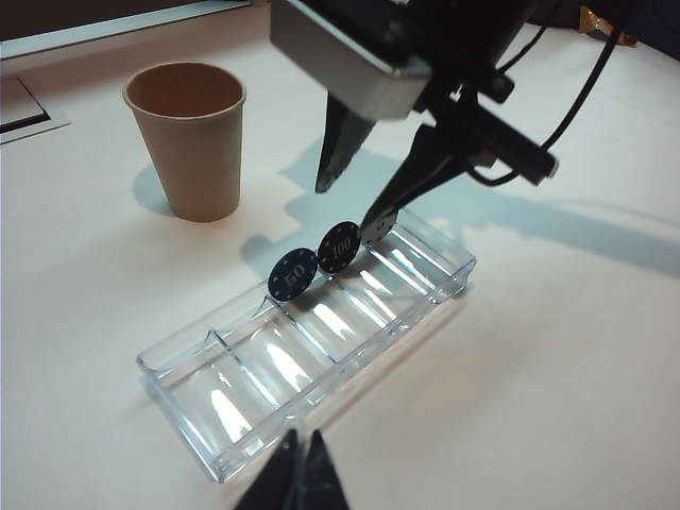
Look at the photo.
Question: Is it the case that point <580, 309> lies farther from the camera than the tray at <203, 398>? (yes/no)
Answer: yes

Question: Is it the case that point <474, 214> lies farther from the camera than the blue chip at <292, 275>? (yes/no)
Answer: yes

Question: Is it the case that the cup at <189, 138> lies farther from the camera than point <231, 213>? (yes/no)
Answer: no

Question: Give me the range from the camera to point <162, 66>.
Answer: 32.5cm

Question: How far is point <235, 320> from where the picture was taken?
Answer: 29.7cm

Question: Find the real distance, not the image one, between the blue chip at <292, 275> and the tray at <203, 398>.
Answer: 8.7cm

